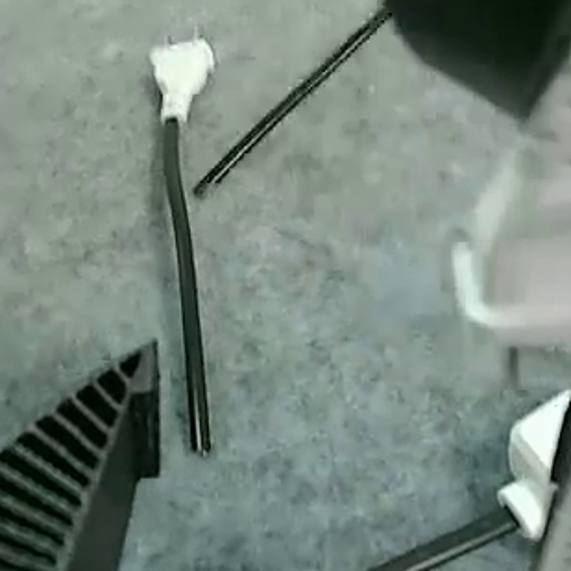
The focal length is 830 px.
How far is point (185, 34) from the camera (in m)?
0.34
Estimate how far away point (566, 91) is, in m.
0.08
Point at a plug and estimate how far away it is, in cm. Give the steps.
Position in the image: (182, 65)
Edges: (157, 86), (209, 75)
Size in the image = sqrt((209 - 157)**2 + (86 - 75)**2) = 53 px
True size ~ 2.0 cm
Distance from the camera = focal length * true size / size in the image = 830 * 2.0 / 53 = 31.3 cm
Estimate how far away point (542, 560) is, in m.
0.08
